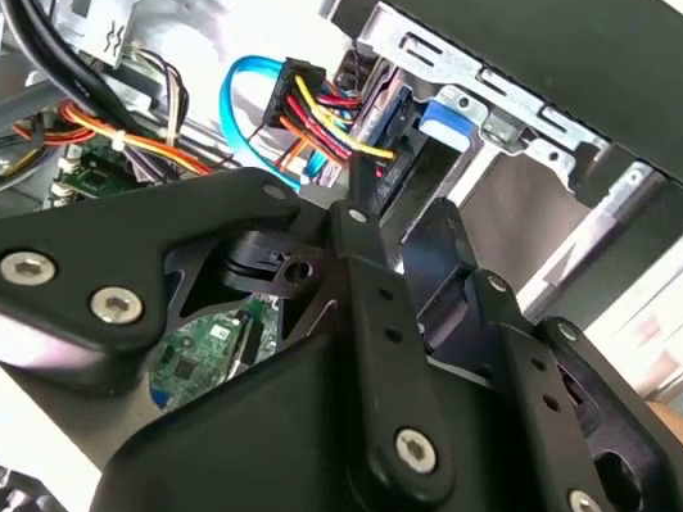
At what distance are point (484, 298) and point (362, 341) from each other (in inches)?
1.76

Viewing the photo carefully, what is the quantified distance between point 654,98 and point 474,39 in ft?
0.177

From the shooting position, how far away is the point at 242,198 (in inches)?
4.06

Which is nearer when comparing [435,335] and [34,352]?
[34,352]

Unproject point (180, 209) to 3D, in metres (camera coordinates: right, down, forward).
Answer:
(-0.029, -0.008, 0.091)

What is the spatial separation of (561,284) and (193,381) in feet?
1.138

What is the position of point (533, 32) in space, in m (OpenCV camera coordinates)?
(0.051, -0.060, 0.130)

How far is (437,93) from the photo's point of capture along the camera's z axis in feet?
0.509

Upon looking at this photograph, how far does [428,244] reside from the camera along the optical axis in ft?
0.468

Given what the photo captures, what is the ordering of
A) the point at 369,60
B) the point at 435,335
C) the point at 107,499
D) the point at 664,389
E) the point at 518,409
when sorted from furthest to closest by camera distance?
1. the point at 664,389
2. the point at 369,60
3. the point at 435,335
4. the point at 518,409
5. the point at 107,499

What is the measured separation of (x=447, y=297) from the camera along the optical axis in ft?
0.407

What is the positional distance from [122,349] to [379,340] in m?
0.037

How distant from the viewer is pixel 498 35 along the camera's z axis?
13.2cm

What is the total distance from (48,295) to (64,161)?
29.0 cm

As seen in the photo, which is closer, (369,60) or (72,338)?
(72,338)

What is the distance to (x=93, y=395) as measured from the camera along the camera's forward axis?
2.74 inches

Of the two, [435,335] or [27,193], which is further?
[27,193]

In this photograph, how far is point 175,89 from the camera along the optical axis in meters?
0.267

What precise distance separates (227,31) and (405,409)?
0.942 feet

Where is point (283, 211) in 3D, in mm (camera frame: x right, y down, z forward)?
(-12, -10, 107)

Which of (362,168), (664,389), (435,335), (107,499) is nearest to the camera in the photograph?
(107,499)

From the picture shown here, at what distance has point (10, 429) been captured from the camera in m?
0.072

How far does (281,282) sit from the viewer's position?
4.35 inches
